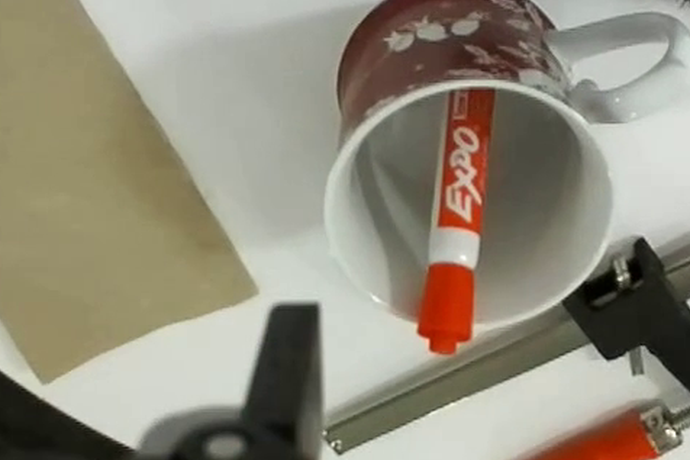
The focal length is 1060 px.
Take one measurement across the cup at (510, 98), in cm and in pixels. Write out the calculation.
Physical span ≈ 10.3 cm
Edge pixels: (477, 279), (529, 1)
Span in the image = √((529 − 477)² + (279 − 1)²) = 283 px
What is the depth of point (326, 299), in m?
0.460
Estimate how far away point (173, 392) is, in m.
0.488
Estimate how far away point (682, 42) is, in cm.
32.9
